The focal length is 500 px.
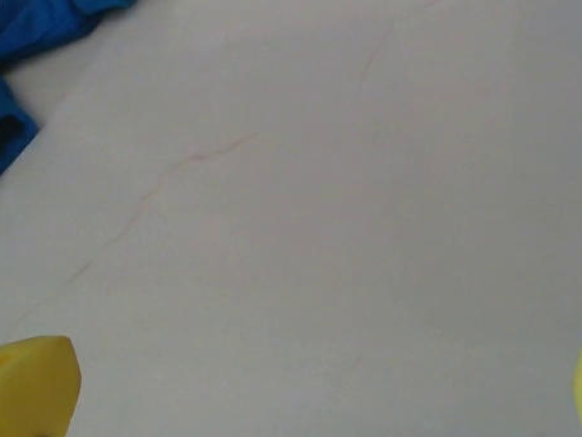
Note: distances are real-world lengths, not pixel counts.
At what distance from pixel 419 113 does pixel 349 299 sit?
11.3 cm

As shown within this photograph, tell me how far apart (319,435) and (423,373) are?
52 mm

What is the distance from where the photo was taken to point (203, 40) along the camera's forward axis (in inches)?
14.75

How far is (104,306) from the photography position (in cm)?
29.7

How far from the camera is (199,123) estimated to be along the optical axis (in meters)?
0.336

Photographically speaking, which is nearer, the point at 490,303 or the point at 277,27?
the point at 490,303

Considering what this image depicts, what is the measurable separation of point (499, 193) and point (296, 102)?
0.450 feet

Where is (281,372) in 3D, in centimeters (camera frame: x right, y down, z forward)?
(-0.4, 7.2, 24.3)

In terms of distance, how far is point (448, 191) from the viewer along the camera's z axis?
252 mm

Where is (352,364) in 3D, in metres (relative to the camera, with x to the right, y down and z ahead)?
(0.029, 0.066, 0.232)

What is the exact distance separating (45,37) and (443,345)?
0.399 meters

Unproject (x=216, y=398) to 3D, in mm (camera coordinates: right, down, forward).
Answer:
(-35, 86, 249)

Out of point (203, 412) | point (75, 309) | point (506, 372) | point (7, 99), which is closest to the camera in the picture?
point (506, 372)

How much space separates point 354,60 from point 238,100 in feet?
0.266

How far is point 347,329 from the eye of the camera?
24.1 cm

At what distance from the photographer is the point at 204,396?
251 millimetres

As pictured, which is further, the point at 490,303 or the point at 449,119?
the point at 449,119

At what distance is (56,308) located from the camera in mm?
309

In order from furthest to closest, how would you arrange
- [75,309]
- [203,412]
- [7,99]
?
1. [7,99]
2. [75,309]
3. [203,412]

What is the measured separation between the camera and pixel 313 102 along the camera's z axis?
30.9 centimetres

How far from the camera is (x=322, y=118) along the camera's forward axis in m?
0.301

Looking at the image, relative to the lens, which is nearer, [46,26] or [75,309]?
[75,309]

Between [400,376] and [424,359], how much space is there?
13 mm
